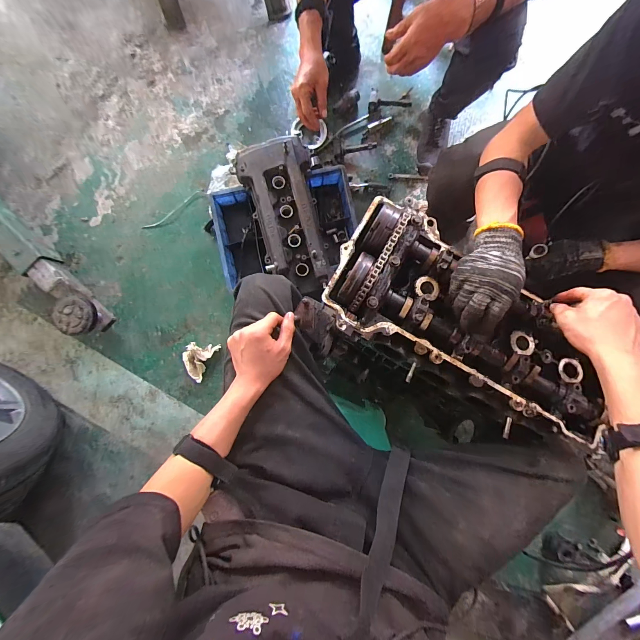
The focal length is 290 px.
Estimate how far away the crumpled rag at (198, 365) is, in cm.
93.8
